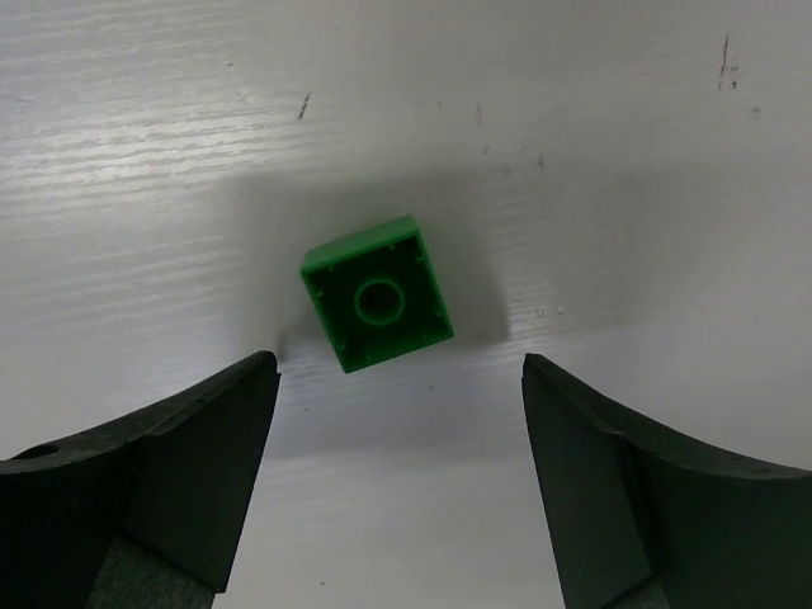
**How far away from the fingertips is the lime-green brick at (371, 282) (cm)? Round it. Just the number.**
3

